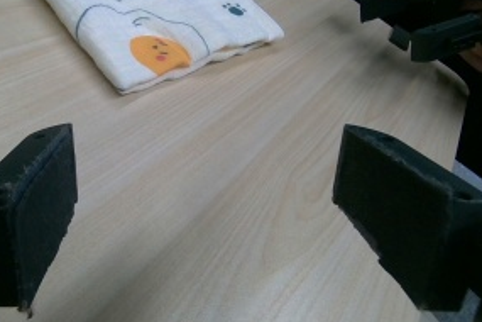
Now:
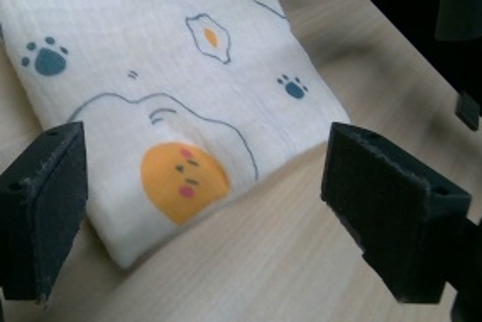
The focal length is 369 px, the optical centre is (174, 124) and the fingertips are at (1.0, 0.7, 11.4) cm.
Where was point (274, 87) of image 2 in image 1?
[220, 9]
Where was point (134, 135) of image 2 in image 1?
[124, 28]
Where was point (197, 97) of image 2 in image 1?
[163, 10]
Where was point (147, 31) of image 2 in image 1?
out of view
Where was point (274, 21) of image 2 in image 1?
out of view
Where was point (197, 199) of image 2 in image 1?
[168, 61]
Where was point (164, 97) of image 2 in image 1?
[141, 11]
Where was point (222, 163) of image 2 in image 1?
[183, 45]
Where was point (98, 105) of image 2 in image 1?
[99, 9]
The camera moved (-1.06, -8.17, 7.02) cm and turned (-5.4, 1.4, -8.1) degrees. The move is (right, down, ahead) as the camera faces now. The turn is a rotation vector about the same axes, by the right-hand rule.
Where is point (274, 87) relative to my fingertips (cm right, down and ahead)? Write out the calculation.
In image 1: (220, 9)
Lens distortion: small
With the camera's turn undone = (220, 9) rotated by (5.4, -1.4, 8.1) degrees = (231, -22)
Disparity in y = -22 - 87 = -109 px
Pixels from centre = -22 - 124 = -146 px
Depth = (focal length × move down - pixels from centre × move ahead) / disparity = (369 × (-8.17) - (-146) × 7.02) / (-109) = (-3014.73 - (-1024.92)) / (-109) = -1989.81 / (-109) = 18.3 cm
Right of the camera = (x - centre x) × depth / focal length = (274 - 174) × 18.3 / 369 = 5.0 cm
Down from the camera = (y - centre y) × depth / focal length = (87 - 124) × 18.3 / 369 = -1.8 cm
From the fingertips = (right, down, depth) - fingertips = (5.0, -1.8, 18.3) - (1.0, 0.7, 11.4) = (4.0, -2.5, 6.9) cm
Is that point where the fingertips would close? no
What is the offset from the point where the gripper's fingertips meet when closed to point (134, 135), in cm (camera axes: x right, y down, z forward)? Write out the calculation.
In image 1: (124, 28)
Lens distortion: small
With the camera's turn undone = (124, 28) rotated by (5.4, -1.4, 8.1) degrees = (130, -17)
Disparity in y = -17 - 135 = -152 px
Pixels from centre = -17 - 124 = -141 px
Depth = (focal length × move down - pixels from centre × move ahead) / disparity = (369 × (-8.17) - (-141) × 7.02) / (-152) = (-3014.73 - (-989.82)) / (-152) = -2024.91 / (-152) = 13.3 cm
Right of the camera = (x - centre x) × depth / focal length = (134 - 174) × 13.3 / 369 = -1.4 cm
Down from the camera = (y - centre y) × depth / focal length = (135 - 124) × 13.3 / 369 = 0.4 cm
From the fingertips = (right, down, depth) - fingertips = (-1.4, 0.4, 13.3) - (1.0, 0.7, 11.4) = (-2.4, -0.3, 1.9) cm
Is that point where the fingertips would close? no
